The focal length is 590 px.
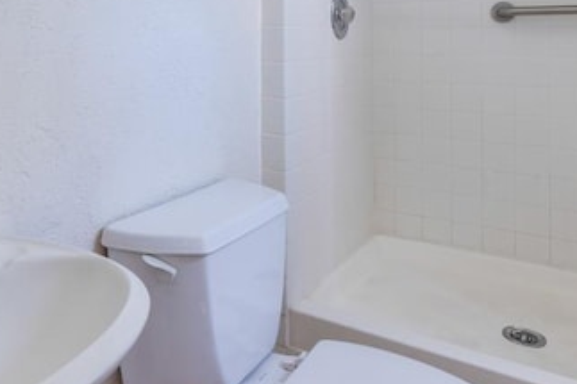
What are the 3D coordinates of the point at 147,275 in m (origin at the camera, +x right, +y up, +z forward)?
(-0.28, -0.16, 1.15)

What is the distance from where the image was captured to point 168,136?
134cm

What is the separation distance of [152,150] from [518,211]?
1496 mm

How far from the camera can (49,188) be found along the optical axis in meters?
1.04

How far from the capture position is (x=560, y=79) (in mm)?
2133

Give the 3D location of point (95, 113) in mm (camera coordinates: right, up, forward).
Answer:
(-382, 155, 1119)

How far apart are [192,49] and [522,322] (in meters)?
1.37

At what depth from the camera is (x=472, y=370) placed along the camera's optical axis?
1579 millimetres

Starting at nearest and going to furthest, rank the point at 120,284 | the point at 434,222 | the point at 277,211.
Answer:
the point at 120,284, the point at 277,211, the point at 434,222

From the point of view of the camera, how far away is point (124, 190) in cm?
121

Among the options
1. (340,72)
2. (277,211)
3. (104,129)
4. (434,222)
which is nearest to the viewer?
(104,129)

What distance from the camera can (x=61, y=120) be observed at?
1.05 metres

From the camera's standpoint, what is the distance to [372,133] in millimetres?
2423

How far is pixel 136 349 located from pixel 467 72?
1612 millimetres

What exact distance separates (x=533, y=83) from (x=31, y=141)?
1.78 metres

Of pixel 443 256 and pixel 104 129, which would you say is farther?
pixel 443 256

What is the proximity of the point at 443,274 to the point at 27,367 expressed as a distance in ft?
5.79

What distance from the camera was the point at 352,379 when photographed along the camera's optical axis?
126 cm

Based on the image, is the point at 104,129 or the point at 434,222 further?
the point at 434,222

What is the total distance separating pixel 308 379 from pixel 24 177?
69cm

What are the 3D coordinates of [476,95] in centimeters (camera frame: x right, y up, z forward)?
(68, 36, 226)

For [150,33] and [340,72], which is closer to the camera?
[150,33]

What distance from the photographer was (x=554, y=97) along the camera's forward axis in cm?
215
